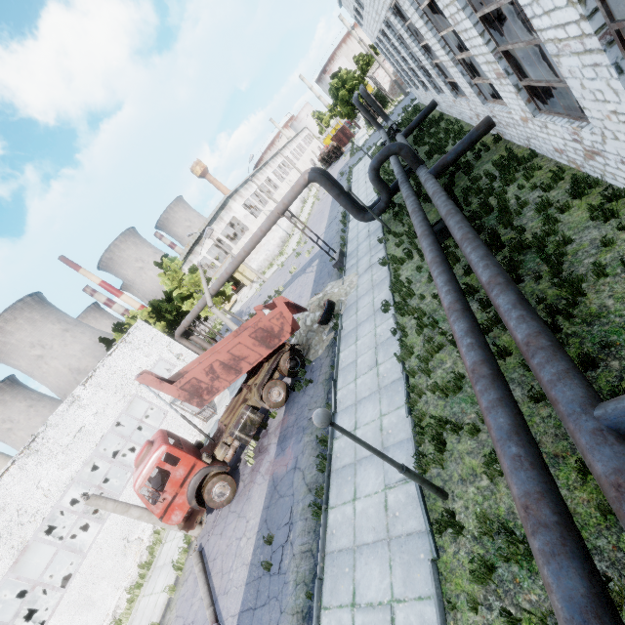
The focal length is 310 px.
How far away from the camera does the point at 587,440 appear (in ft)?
13.1

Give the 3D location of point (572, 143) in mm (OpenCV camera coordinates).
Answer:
(6536, -4255, 7848)

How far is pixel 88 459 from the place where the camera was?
55.1 feet

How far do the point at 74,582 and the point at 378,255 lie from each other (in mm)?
20715

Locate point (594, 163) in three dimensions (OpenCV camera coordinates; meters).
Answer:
(6.90, -3.65, 7.65)

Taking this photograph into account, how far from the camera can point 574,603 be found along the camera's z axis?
325 centimetres

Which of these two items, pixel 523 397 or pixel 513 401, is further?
pixel 523 397

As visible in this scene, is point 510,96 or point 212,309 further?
point 212,309

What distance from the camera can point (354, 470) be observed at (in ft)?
28.1

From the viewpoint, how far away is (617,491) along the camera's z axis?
3.51 m

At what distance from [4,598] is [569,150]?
139 ft

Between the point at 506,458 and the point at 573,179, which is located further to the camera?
the point at 573,179

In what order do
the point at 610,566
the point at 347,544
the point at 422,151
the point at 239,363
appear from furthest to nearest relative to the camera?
the point at 422,151 → the point at 239,363 → the point at 347,544 → the point at 610,566

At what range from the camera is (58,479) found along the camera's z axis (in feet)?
51.0

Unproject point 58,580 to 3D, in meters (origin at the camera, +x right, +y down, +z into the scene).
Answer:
(-14.65, 15.44, 18.00)

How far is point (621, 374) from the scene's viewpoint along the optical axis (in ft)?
17.1

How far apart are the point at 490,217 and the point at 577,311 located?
5.39 metres

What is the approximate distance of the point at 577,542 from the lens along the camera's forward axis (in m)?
3.61

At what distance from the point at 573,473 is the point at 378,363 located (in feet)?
19.9

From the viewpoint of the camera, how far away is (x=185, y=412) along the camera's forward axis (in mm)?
21719

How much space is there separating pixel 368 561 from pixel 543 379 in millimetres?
5214

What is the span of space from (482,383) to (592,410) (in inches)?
62.9

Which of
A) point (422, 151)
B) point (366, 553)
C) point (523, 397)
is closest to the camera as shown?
point (523, 397)
